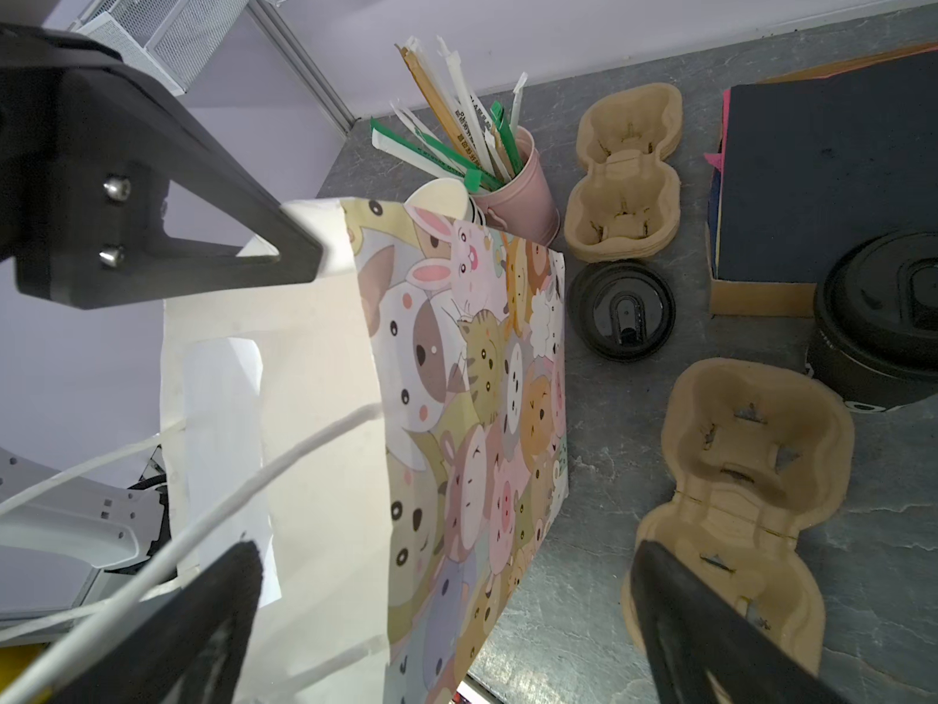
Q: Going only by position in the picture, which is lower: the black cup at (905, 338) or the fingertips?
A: The fingertips.
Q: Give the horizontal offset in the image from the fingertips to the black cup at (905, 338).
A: 24.1 cm right.
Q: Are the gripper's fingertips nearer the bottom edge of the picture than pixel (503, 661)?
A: No.
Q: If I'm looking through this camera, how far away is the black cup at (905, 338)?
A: Around 20.6 cm.
